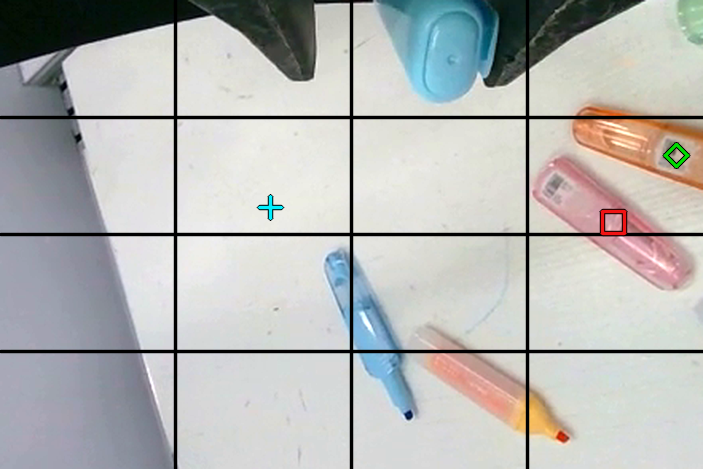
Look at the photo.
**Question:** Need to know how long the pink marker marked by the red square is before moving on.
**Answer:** Along its longest axis, the pink marker marked by the red square measures 87 mm.

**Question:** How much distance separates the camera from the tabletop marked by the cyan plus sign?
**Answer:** Along the camera's viewing axis, the tabletop marked by the cyan plus sign is 467 mm out.

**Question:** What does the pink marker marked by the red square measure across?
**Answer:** The pink marker marked by the red square is approximately 24 mm in width.

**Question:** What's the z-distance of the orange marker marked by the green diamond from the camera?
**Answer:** The estimated depth of the orange marker marked by the green diamond from the camera is 288 mm.

